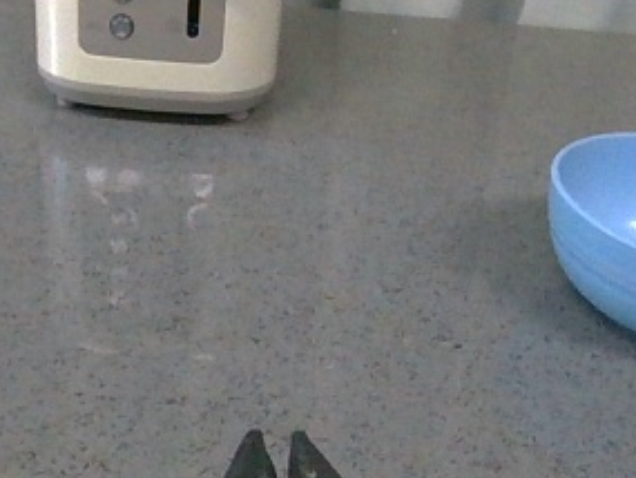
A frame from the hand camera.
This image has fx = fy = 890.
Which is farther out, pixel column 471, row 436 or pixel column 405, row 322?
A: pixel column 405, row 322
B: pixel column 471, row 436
A
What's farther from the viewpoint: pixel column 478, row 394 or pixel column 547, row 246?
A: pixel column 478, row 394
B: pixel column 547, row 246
B
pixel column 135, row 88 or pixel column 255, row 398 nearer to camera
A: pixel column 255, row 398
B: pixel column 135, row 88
A
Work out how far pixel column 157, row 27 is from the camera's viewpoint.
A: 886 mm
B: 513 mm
B
